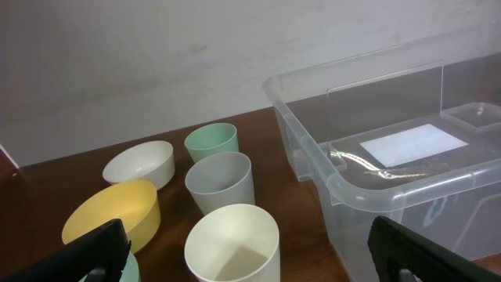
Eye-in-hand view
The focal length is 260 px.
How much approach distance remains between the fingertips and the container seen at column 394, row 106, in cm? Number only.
33.1
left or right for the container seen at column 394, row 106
right
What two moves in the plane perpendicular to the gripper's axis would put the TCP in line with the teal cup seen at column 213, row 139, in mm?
left: 60, then down: 101
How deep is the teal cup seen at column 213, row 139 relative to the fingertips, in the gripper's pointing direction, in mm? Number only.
289
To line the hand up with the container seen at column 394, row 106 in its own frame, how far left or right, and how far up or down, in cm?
right: 23.6, then down: 5.9
